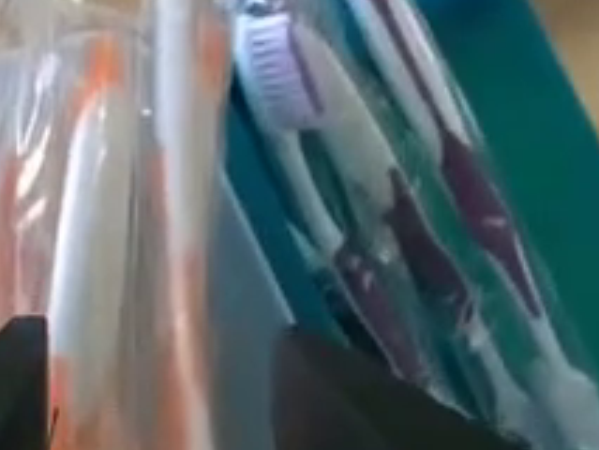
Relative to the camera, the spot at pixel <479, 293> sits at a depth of 0.280 metres.
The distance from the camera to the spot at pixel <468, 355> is 0.283 metres.
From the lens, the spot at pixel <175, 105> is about 0.167 metres away.
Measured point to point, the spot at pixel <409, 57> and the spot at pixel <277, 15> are 0.042 metres apart.
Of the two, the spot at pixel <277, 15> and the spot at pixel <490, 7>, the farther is the spot at pixel <490, 7>.
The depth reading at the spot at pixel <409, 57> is 0.252 metres.
